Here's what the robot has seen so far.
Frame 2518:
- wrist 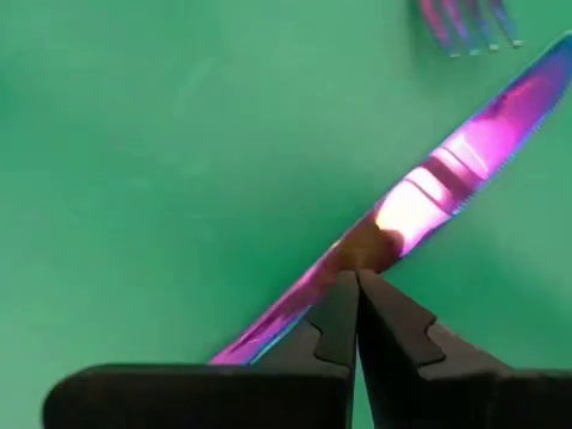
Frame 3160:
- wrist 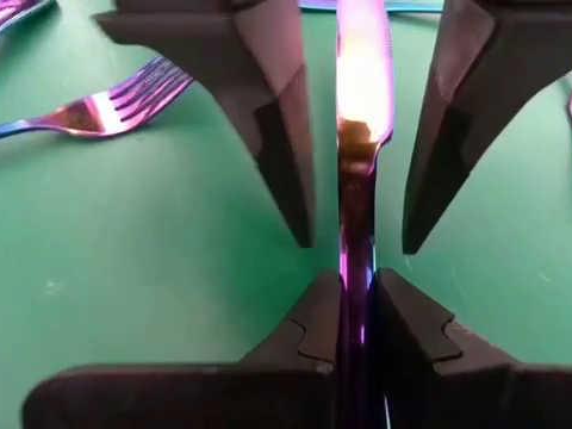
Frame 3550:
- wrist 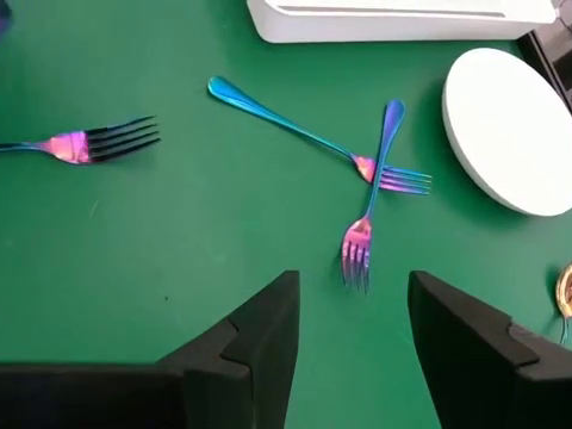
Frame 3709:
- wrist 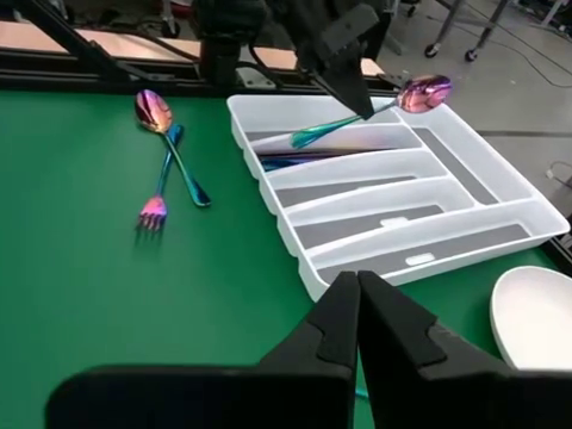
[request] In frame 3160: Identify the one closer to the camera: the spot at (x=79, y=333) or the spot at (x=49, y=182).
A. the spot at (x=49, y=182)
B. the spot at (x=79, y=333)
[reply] B.
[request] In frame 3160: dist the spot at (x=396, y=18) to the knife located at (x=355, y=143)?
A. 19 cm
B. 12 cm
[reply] B.
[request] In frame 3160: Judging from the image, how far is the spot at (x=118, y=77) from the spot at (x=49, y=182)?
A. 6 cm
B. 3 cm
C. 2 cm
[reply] A.
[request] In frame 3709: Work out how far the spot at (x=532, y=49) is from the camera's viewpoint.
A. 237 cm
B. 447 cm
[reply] B.
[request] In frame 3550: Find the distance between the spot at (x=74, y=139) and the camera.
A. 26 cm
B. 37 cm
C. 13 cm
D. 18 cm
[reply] A.
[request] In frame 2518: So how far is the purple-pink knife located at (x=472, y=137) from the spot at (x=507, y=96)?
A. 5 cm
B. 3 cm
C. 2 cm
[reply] C.
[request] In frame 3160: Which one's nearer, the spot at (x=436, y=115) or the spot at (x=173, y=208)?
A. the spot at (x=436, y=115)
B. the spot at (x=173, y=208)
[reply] A.
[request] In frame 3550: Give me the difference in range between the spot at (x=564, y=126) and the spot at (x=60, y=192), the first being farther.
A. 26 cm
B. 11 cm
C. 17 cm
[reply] C.
